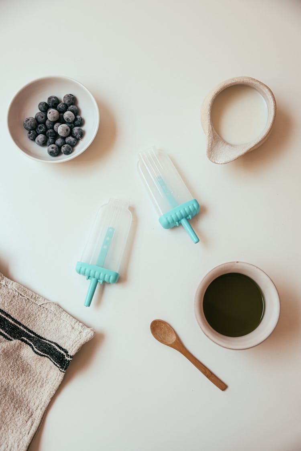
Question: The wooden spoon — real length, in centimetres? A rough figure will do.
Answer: I'd put the wooden spoon at 12 centimetres.

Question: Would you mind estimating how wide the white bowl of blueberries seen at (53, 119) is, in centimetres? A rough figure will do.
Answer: Looks like 12 centimetres.

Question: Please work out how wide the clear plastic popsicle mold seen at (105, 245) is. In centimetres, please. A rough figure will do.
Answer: Maybe 5 centimetres.

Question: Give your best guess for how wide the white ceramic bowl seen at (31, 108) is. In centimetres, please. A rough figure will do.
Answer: 12 centimetres, roughly.

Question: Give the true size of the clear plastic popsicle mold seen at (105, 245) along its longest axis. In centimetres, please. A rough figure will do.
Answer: About 14 centimetres.

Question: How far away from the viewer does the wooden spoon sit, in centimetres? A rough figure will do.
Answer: Maybe 53 centimetres.

